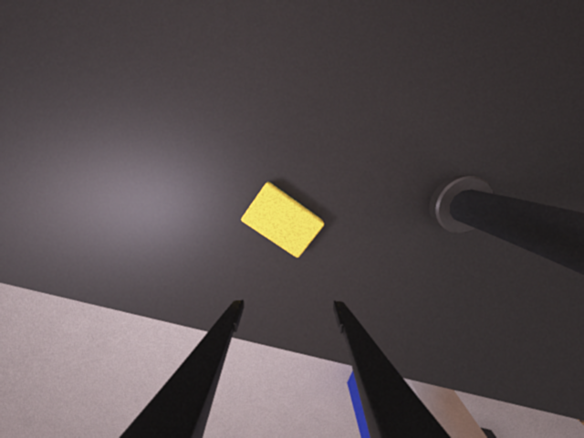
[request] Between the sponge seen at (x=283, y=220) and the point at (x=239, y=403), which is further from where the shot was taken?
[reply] The point at (x=239, y=403)
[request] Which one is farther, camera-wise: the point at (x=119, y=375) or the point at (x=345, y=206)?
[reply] The point at (x=119, y=375)
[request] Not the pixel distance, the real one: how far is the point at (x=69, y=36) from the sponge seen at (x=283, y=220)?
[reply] 37.3 centimeters
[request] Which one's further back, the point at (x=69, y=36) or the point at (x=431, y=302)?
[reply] The point at (x=431, y=302)
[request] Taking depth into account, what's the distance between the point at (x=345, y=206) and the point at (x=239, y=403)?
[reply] 198.2 centimeters
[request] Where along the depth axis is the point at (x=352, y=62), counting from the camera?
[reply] 32.2 centimeters
